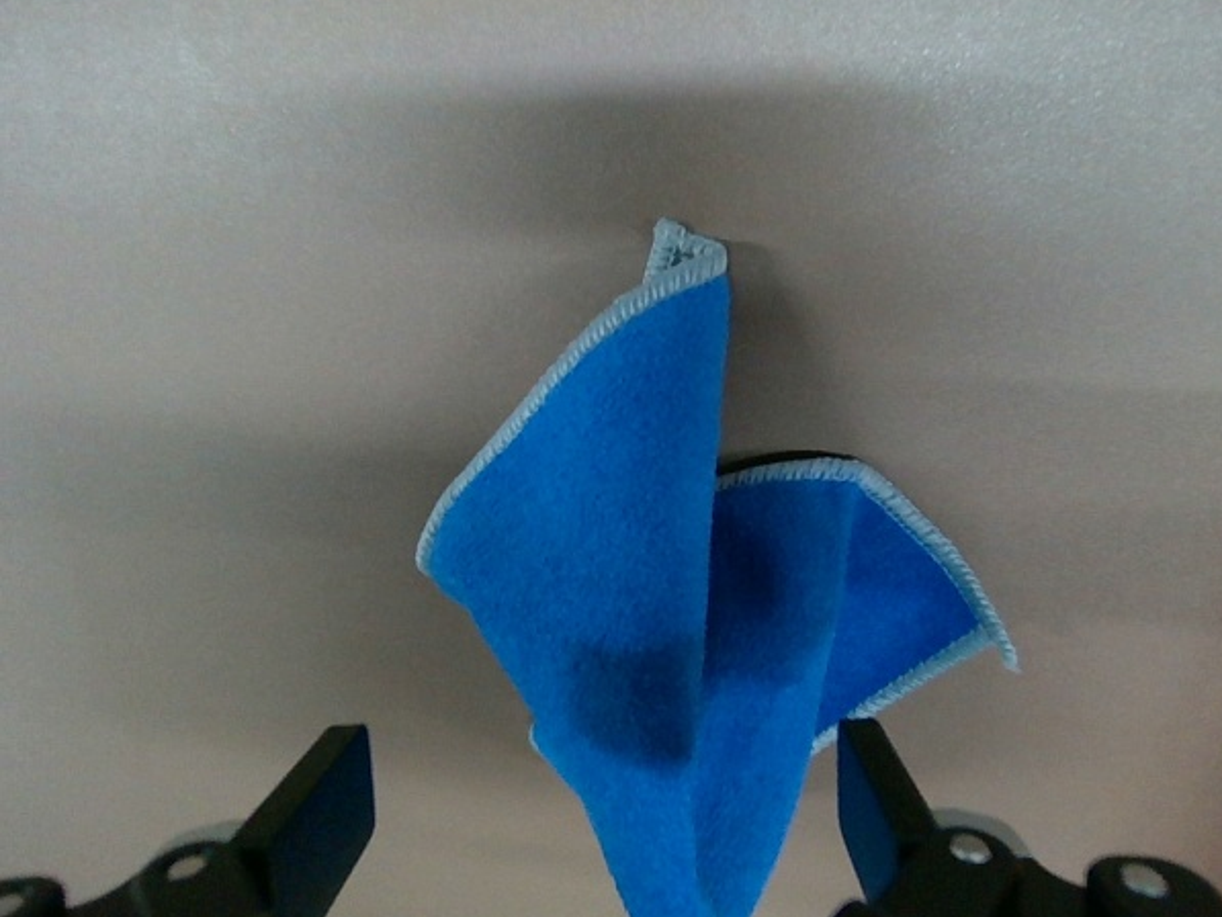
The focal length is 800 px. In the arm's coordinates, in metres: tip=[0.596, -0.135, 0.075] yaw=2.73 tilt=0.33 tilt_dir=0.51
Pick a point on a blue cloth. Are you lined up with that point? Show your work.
Blue cloth: at (688, 623)
Spot straight below the gripper: (614, 713)
Offset right in the image: about 0.014 m
Offset up in the image: about 0.017 m
Image right, in the arm's axes = (cos(yaw), sin(yaw)) = (cos(2.73), sin(2.73)) = (-0.916, 0.400)
Image up, in the arm's axes = (-sin(yaw), cos(yaw)) = (-0.400, -0.916)
Move = offset right * image right + offset up * image up = 0.014 * (-0.916, 0.400) + 0.017 * (-0.400, -0.916) = (-0.020, -0.010) m
New position = tip + move = (0.596, -0.135) + (-0.020, -0.010) = (0.576, -0.145) m
Length of the move = sqrt((-0.020)^2 + (-0.010)^2) = 0.022 m
Lined up (within 0.02 m)? 0.022 >= 0.02, so no
